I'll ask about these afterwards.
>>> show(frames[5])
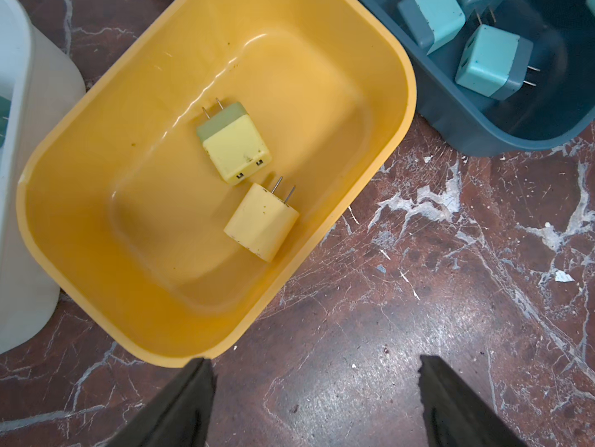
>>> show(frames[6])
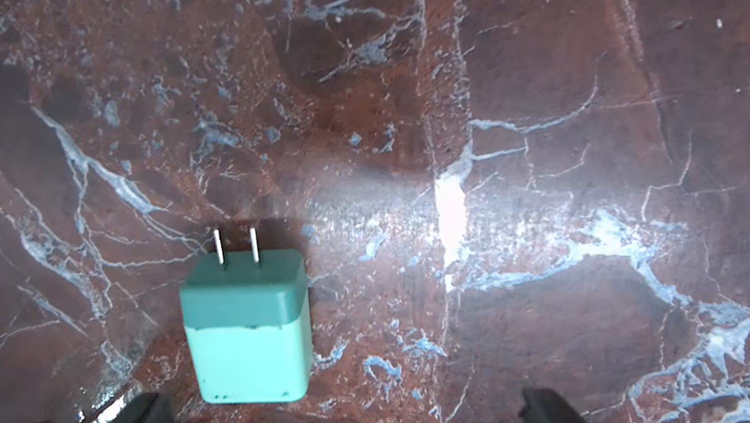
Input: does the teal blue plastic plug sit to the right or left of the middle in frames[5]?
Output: right
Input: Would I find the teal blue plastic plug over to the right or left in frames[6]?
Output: left
